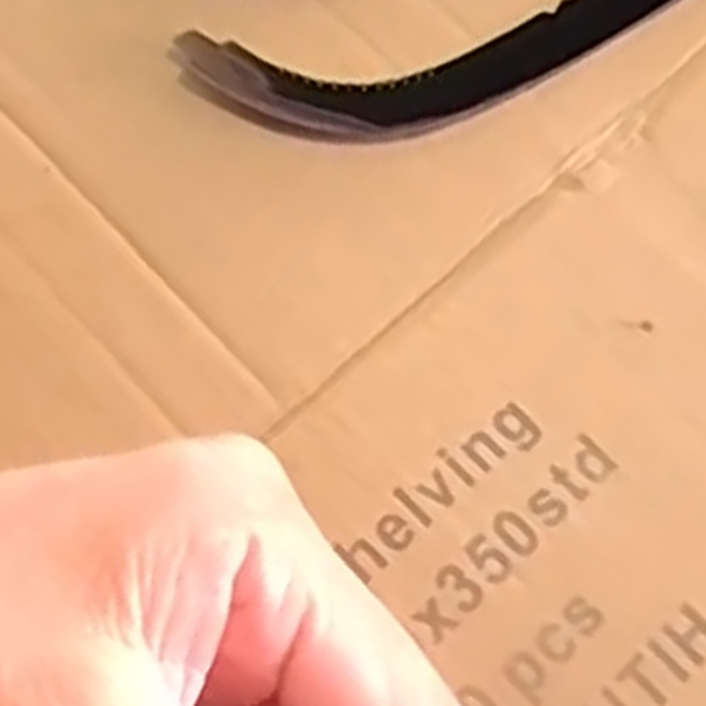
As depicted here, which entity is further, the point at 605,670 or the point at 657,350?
the point at 657,350

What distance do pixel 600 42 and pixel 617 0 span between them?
15 mm

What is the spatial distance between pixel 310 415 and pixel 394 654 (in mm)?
169

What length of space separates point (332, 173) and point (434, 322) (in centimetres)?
5.2

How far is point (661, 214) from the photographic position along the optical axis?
13.79 inches

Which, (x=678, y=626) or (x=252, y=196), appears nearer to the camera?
(x=678, y=626)

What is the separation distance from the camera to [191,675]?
5.80 inches

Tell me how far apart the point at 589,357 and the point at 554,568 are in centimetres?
5.8

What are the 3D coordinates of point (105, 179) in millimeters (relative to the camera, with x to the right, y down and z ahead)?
(-70, -49, 343)

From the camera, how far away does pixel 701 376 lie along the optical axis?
0.333m

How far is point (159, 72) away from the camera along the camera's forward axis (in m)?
0.354

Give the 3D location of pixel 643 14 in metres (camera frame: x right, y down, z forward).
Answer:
(0.086, -0.100, 0.373)

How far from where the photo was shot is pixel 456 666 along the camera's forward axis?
30.0 cm

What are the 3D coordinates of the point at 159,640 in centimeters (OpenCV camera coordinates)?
(-2.3, 3.4, 14.4)

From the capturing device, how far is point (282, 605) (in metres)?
0.150

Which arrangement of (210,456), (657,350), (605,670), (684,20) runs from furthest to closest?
(684,20)
(657,350)
(605,670)
(210,456)

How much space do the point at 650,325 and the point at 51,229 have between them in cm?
16.5

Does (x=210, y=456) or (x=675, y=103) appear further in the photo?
(x=675, y=103)

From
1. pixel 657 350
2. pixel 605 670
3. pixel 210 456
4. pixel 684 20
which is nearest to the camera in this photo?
pixel 210 456

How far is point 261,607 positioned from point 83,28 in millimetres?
253

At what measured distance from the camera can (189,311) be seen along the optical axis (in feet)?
1.086

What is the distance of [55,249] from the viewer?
333 millimetres

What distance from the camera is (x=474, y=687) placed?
0.979 feet
